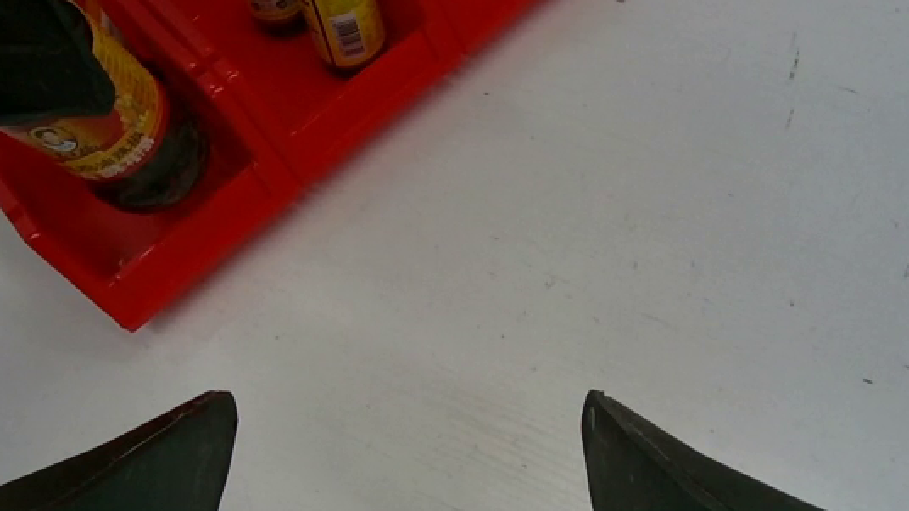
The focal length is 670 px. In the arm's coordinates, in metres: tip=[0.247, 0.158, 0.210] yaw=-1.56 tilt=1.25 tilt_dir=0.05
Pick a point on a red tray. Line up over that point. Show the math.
Red tray: at (141, 257)
Spot straight below the gripper: (463, 505)
Offset right in the picture ≈ -0.160 m
Offset up in the picture ≈ 0.117 m
Picture right, in the arm's axes = (cos(yaw), sin(yaw)) = (cos(-1.56), sin(-1.56)) = (0.011, -1.000)
Picture up, in the arm's axes = (-sin(yaw), cos(yaw)) = (1.000, 0.011)
Move = offset right × picture right + offset up × picture up = -0.160 × (0.011, -1.000) + 0.117 × (1.000, 0.011) = (0.115, 0.161) m
Goal = tip + move = (0.247, 0.158) + (0.115, 0.161) = (0.362, 0.319) m
Length of the move = √(0.115² + 0.161²) = 0.198 m
Lined up before moving (within 0.02 m)? 0.198 ≥ 0.02, so no
